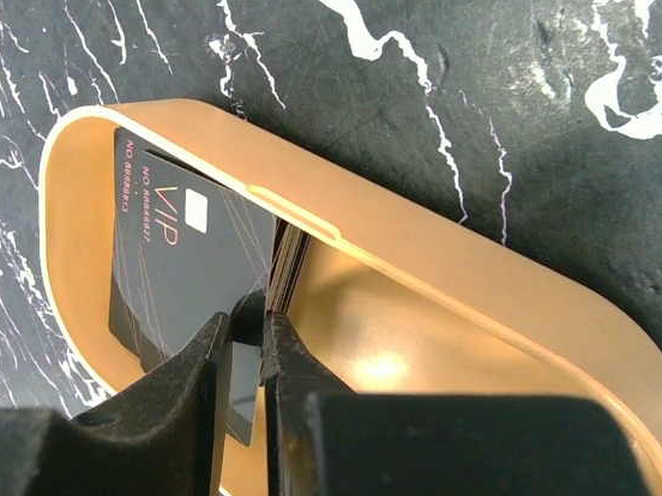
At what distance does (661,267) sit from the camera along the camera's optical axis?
0.119m

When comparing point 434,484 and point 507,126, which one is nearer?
point 434,484

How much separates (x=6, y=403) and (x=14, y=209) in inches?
7.21

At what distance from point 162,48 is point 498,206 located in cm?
12.1

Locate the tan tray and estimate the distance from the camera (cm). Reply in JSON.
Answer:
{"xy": [483, 284], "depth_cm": 10.6}

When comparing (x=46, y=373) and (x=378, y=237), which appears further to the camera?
(x=46, y=373)

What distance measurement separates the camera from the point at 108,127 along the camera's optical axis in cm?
14.8

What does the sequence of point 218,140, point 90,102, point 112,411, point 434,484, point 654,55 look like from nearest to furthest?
point 434,484, point 112,411, point 654,55, point 218,140, point 90,102

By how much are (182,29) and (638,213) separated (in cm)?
13.9

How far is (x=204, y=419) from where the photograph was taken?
0.092 m

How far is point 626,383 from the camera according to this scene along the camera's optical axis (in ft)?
0.310

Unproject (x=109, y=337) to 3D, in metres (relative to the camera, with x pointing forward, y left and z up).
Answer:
(0.189, 0.085, -0.034)

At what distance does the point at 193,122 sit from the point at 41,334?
221 millimetres

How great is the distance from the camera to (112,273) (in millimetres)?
179

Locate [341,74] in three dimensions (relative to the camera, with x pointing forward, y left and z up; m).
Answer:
(0.143, -0.002, 0.047)

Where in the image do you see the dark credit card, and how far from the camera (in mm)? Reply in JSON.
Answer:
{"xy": [173, 259], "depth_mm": 159}

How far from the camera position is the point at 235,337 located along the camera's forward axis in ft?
0.505

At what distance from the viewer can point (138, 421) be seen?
0.068m

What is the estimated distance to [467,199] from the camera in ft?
0.446
